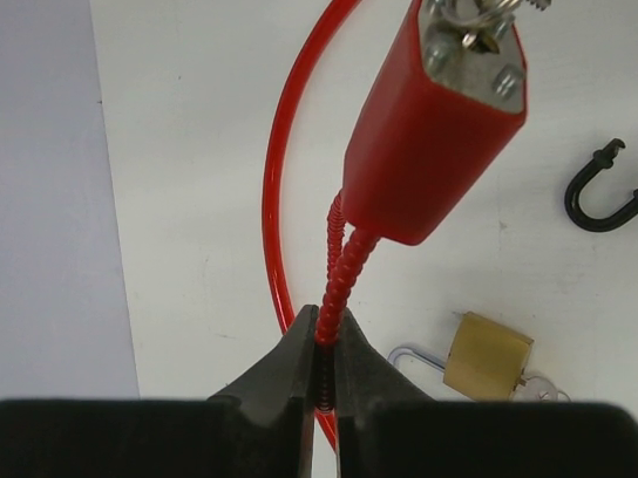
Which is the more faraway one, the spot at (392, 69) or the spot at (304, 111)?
the spot at (304, 111)
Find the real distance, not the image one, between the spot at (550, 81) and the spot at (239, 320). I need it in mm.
312 millimetres
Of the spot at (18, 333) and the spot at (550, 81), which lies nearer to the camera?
the spot at (550, 81)
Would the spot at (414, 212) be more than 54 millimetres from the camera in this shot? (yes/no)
yes
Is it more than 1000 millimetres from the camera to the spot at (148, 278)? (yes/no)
no
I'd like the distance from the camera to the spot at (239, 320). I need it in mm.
420 millimetres
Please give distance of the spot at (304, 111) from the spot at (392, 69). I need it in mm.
281 millimetres
